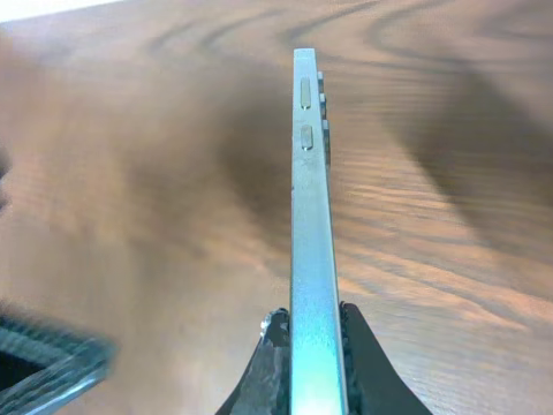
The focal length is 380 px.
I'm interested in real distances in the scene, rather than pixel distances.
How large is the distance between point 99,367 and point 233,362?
0.637ft

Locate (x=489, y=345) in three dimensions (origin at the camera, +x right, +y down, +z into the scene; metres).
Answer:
(0.144, 0.094, 0.242)

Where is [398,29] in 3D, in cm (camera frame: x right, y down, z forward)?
(11.6, -17.0, 34.6)

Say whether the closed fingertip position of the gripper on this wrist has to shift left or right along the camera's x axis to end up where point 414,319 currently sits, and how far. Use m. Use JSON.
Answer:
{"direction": "right", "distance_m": 0.094}

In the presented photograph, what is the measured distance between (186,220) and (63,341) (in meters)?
0.234

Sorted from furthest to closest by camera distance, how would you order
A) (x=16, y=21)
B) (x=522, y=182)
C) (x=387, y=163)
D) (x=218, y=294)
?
(x=16, y=21), (x=218, y=294), (x=387, y=163), (x=522, y=182)

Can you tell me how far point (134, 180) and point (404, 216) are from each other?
0.300 metres

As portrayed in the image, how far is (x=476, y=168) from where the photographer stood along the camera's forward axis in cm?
27.9

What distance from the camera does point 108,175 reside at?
45.3 cm

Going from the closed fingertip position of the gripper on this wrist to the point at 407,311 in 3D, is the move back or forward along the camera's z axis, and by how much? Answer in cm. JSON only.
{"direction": "forward", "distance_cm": 17.6}

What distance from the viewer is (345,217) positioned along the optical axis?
31.3cm

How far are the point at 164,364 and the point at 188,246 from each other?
4.31 inches

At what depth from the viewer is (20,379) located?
0.149 metres

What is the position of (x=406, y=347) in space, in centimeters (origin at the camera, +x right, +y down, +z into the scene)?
(9.4, 10.1, 26.4)

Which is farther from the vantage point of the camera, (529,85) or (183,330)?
(183,330)

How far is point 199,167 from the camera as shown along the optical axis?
1.305 feet

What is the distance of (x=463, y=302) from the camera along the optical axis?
0.256m

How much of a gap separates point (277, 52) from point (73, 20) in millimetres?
387

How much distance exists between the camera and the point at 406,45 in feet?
1.107

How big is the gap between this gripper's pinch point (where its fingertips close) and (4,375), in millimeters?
132

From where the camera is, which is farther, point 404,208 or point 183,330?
point 183,330

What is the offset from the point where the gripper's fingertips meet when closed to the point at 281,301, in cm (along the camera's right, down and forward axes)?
(-0.2, 4.4, 22.1)

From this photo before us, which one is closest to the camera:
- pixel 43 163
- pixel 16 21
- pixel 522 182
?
pixel 522 182

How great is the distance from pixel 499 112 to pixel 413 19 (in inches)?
5.02

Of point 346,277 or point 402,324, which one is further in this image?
point 346,277

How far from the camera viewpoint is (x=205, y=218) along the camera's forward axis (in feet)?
1.229

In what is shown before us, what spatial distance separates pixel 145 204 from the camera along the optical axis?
1.359ft
